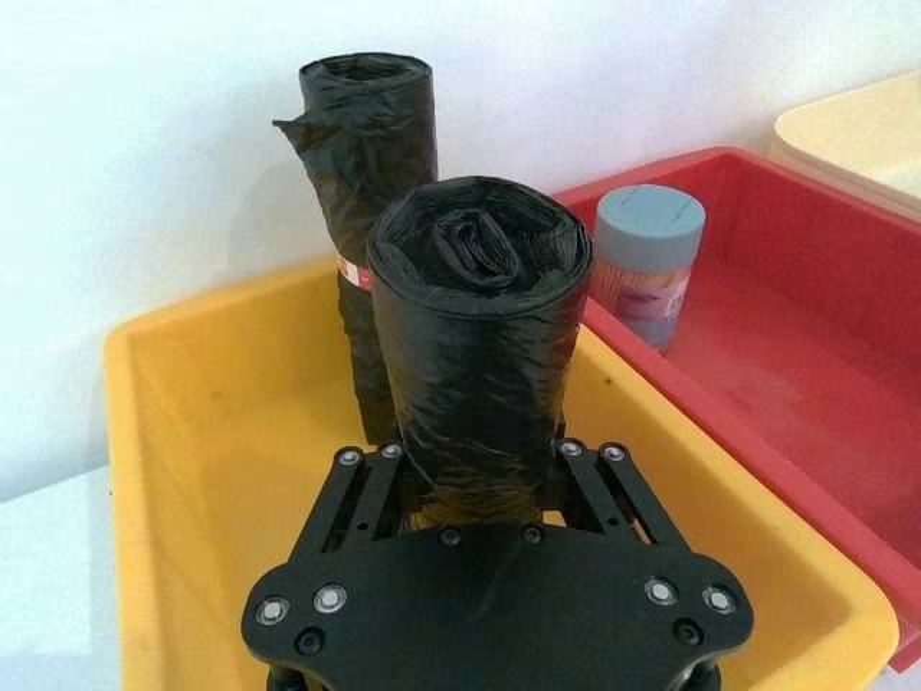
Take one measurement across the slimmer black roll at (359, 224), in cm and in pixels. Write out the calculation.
Actual size ≈ 16.7 cm
Opposite edges: (350, 54), (371, 442)
Size in the image = √((371 - 350)² + (442 - 54)²) = 389 px
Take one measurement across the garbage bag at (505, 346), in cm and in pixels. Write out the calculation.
Actual size ≈ 4.2 cm
Opposite edges: (384, 358), (576, 340)
Size in the image = √((576 - 384)² + (358 - 340)²) = 193 px
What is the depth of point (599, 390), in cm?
21.7
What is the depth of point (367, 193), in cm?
19.9
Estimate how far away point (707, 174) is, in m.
0.343
